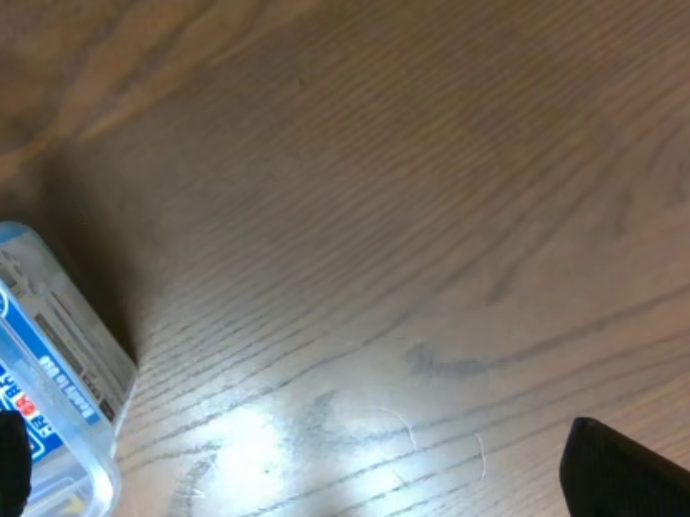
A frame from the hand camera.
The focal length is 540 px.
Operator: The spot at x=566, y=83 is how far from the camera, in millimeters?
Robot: 283 mm
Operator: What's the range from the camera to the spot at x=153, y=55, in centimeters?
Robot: 25.1 cm
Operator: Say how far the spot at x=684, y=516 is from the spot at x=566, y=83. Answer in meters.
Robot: 0.254 m
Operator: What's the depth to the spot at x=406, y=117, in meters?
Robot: 0.276 m
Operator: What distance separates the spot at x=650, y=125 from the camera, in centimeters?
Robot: 29.5 cm
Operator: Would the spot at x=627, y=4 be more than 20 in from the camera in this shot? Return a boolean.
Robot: False
